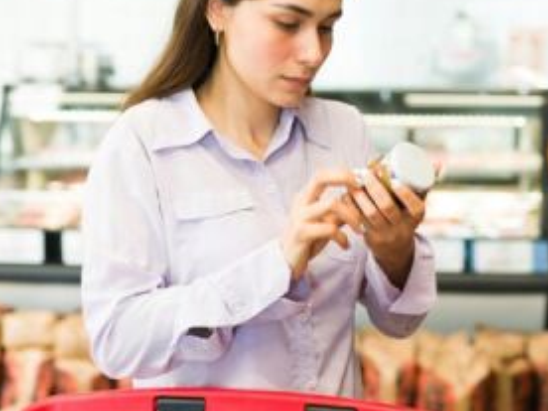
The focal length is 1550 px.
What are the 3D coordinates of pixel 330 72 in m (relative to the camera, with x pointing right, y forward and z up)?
(0.32, 8.86, 0.76)

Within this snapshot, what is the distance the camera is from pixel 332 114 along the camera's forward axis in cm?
251

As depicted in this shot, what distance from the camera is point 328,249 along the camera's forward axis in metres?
2.43

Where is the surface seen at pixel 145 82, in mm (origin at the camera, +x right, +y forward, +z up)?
(-202, 2472, 194)

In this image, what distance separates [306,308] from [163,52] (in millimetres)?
482

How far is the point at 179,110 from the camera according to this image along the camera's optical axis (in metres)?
2.42

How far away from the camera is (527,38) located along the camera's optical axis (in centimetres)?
832

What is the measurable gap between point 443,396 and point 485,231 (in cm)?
82

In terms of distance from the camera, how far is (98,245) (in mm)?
2314

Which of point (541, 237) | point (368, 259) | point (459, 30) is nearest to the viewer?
point (368, 259)

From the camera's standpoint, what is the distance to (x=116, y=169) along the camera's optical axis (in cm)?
233

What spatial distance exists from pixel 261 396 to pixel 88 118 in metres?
5.18

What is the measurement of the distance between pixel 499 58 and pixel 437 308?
6.66 feet

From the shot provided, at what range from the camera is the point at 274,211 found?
241 centimetres

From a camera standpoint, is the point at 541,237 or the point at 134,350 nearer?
the point at 134,350

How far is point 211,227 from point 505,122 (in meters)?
4.77

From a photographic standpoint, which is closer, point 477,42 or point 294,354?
point 294,354

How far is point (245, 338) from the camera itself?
2382 mm

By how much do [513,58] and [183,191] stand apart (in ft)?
20.3

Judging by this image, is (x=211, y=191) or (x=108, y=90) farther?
(x=108, y=90)

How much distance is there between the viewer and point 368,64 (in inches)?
341

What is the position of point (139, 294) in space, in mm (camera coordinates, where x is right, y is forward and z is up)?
(-197, 2287, -132)

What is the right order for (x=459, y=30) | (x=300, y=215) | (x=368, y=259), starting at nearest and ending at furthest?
1. (x=300, y=215)
2. (x=368, y=259)
3. (x=459, y=30)
